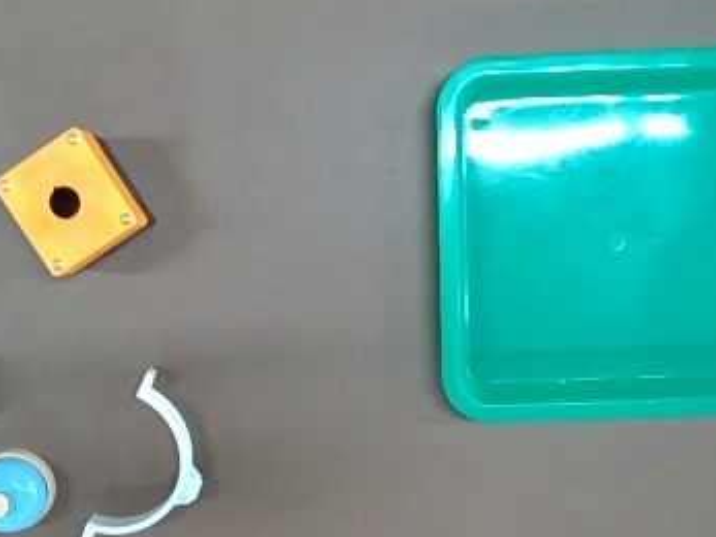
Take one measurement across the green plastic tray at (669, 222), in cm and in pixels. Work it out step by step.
Real span ≈ 26.0 cm
Edges: (669, 52), (682, 413)
Span in the image = √((682 − 669)² + (413 − 52)²) = 361 px
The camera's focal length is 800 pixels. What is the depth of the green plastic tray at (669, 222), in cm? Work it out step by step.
Distance from the camera = focal length × real span / span in the image = 800 × 26.0 / 361 = 57.6 cm
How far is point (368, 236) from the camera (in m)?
0.61
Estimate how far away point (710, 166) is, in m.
0.59
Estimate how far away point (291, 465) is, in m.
0.63
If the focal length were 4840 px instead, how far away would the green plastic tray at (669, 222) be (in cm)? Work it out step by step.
Distance from the camera = focal length × real span / span in the image = 4840 × 26.0 / 361 = 348.6 cm
